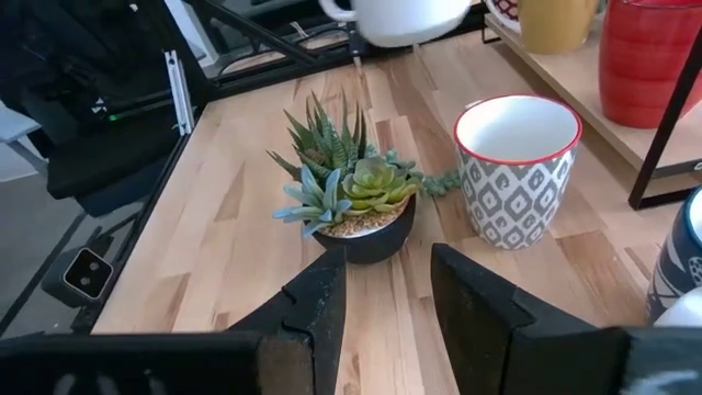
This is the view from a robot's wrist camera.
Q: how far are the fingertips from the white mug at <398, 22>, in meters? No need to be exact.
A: 0.23
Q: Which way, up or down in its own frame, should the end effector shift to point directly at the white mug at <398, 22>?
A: up
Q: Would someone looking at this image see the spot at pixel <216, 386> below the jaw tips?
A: yes
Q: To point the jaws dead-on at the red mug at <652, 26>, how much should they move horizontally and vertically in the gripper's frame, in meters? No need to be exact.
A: 0.19 to the right, 0.08 up
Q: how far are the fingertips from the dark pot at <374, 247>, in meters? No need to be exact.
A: 0.18
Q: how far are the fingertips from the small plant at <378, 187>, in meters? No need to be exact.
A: 0.18
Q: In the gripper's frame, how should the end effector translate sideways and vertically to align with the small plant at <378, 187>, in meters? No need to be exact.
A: 0.01 to the right, 0.04 down
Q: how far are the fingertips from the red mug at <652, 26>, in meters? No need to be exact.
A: 0.27
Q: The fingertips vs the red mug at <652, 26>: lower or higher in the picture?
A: lower
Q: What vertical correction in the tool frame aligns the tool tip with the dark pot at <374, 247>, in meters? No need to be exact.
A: 0.08 down
